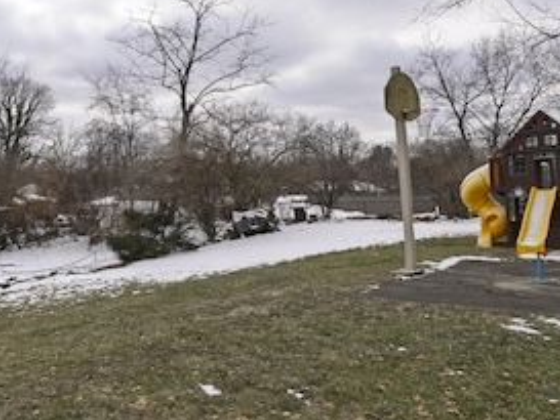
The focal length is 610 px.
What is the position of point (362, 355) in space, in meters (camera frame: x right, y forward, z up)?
(0.66, 5.41, -1.23)

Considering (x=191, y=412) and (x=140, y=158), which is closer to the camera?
(x=191, y=412)

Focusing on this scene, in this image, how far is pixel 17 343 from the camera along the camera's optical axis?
698 centimetres

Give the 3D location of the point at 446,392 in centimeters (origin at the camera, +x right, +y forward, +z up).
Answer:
(114, 462, -129)

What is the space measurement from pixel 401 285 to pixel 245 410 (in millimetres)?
4655

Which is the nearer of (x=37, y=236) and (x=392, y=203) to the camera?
(x=37, y=236)

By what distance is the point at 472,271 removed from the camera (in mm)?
9850

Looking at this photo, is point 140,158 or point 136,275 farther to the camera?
point 140,158

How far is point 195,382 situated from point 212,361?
484mm

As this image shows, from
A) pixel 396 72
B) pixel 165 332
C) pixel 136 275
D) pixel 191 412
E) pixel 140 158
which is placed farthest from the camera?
pixel 140 158

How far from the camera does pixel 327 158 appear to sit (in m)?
37.3

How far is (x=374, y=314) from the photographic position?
269 inches

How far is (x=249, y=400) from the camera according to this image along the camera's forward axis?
434 centimetres

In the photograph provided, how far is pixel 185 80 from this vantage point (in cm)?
2844

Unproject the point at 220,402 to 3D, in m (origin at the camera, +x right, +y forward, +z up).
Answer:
(-0.44, 4.30, -1.34)

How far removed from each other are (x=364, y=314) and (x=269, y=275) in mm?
5226

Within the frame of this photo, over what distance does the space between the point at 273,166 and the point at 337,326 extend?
1600cm

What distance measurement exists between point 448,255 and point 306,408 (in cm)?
922

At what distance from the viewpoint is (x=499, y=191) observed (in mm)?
14162

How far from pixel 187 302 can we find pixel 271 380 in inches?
185

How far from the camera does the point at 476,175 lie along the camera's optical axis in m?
15.3

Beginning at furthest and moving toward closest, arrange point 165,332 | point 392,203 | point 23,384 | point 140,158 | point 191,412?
1. point 392,203
2. point 140,158
3. point 165,332
4. point 23,384
5. point 191,412

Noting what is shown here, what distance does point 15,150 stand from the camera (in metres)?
30.8
